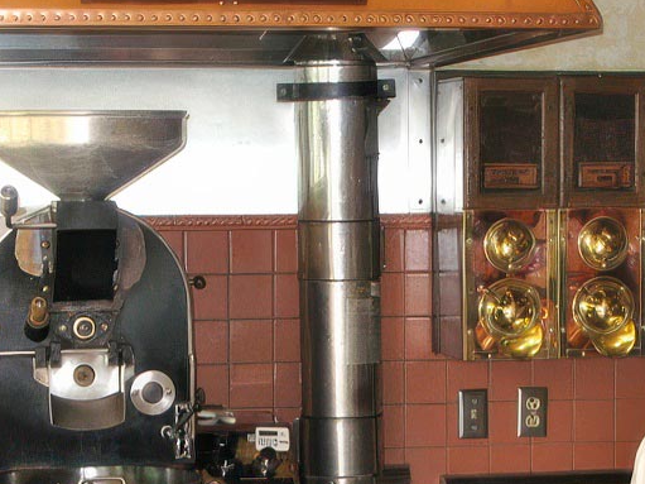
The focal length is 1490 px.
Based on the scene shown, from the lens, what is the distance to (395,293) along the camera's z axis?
4.09m

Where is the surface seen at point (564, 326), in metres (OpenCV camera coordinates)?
(0.63, 0.22, 3.81)

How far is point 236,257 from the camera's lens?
4036 mm

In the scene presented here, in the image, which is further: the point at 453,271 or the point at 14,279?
the point at 453,271

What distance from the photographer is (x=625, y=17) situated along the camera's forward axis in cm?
418

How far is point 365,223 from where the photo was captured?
12.3ft

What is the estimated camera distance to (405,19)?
3.02 m

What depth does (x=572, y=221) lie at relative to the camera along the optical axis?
382cm

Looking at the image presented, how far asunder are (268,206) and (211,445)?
675 mm

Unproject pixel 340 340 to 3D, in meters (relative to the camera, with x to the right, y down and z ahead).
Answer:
(0.04, 0.25, 3.75)

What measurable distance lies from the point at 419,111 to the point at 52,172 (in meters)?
1.25

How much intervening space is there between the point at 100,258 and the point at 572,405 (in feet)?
5.12

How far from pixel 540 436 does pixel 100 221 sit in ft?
4.97

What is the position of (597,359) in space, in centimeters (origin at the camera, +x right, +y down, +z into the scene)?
(77, 33, 412)

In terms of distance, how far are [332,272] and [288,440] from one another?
1.60 ft

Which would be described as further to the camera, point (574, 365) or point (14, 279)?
point (574, 365)

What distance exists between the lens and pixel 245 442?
12.8 feet

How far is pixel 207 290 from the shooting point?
4033 mm

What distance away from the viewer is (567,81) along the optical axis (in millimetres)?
3797

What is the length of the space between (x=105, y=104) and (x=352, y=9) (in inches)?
46.9
